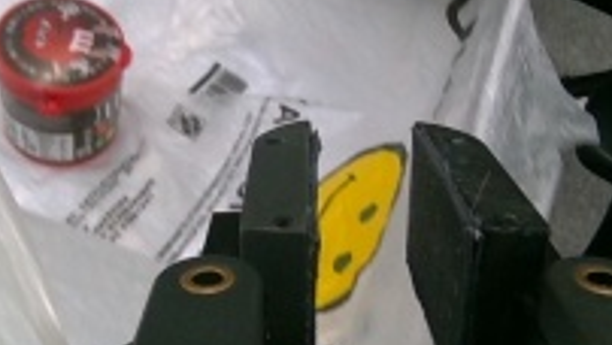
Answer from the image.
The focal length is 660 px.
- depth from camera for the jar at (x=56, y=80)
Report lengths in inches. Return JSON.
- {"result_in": 12.5}
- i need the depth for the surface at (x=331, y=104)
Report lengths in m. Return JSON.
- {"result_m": 0.451}
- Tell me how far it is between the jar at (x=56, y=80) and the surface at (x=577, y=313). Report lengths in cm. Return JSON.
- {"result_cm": 29.7}
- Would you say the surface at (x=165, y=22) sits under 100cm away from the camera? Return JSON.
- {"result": true}
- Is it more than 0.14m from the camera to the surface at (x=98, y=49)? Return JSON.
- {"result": true}
